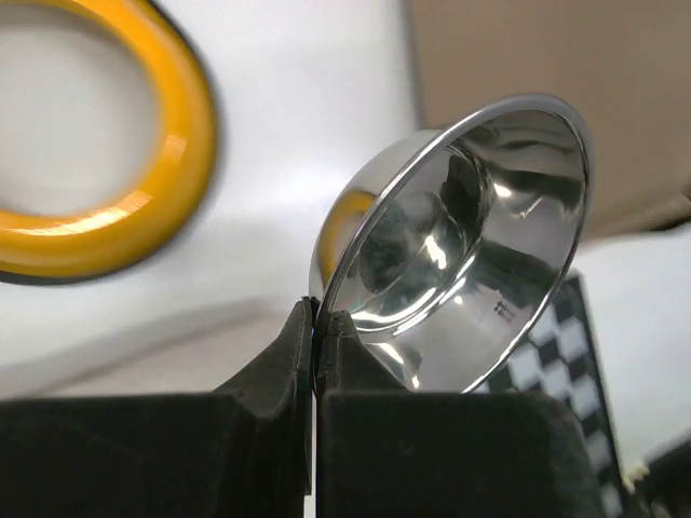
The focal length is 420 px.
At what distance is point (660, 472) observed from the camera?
55.9 cm

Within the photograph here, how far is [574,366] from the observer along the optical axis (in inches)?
18.18

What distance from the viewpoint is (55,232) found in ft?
0.81

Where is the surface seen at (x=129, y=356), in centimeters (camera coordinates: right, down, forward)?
(-15.8, 6.7, 30.2)

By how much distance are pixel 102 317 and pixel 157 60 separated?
0.18m

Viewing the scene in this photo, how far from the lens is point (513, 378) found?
42.6 cm

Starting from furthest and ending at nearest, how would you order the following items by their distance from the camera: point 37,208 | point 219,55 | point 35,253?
1. point 219,55
2. point 37,208
3. point 35,253

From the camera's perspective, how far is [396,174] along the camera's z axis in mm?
113

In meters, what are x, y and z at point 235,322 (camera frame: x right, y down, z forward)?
(-0.088, 0.045, 0.330)

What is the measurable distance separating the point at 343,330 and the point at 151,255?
0.24m

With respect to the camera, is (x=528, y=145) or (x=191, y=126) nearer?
(x=528, y=145)

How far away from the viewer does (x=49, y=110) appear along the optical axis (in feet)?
0.91

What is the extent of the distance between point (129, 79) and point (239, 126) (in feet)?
0.26

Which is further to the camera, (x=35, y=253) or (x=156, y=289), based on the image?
(x=156, y=289)

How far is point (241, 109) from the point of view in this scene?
33.0cm

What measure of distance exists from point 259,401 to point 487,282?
0.16 m

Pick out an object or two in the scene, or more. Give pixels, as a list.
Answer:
- yellow ring [86, 232]

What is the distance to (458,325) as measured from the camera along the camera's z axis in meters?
0.21
